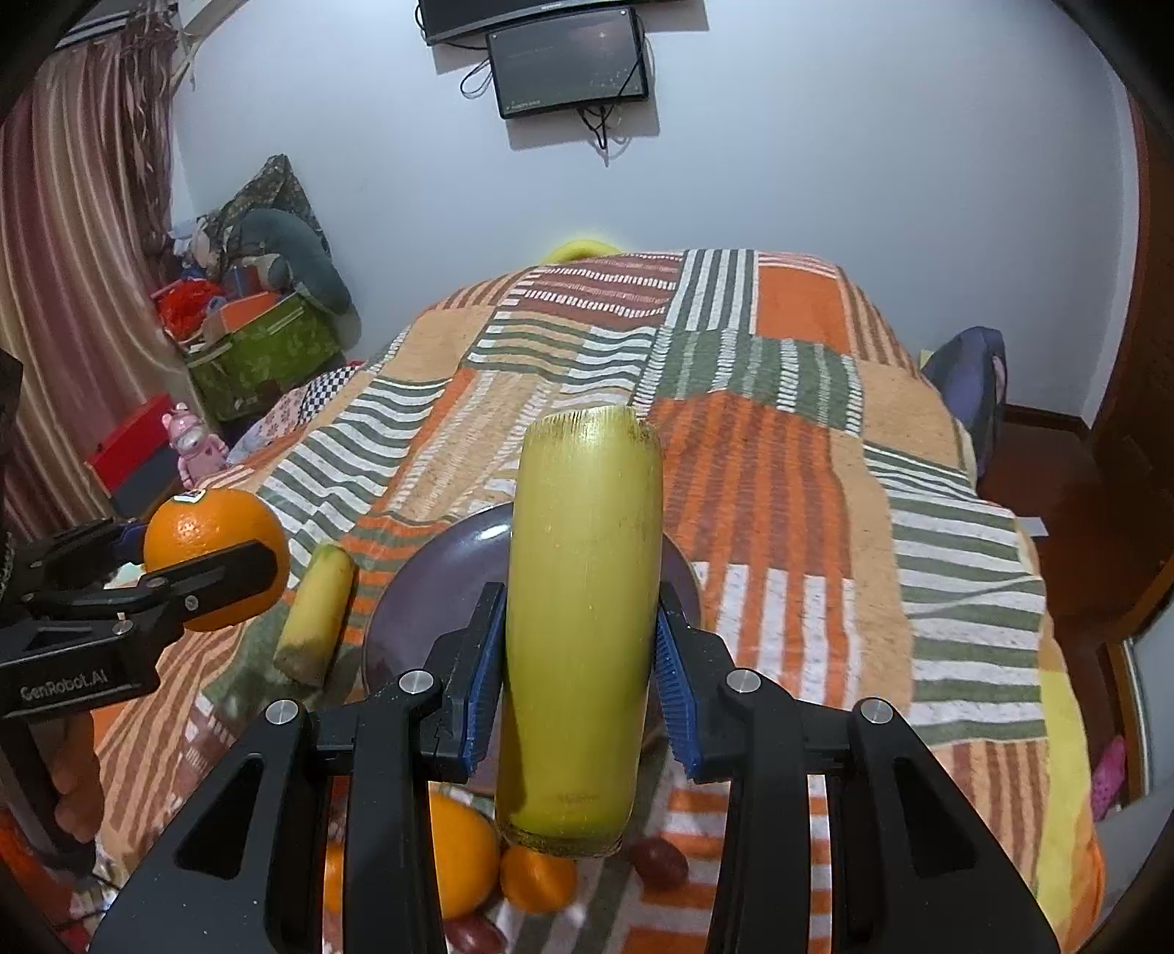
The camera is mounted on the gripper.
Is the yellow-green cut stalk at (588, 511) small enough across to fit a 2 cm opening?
no

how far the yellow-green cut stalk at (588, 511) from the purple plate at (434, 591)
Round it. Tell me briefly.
My estimate is 21 cm.

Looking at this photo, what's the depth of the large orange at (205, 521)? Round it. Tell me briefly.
The camera is 12 cm from the large orange at (205, 521).

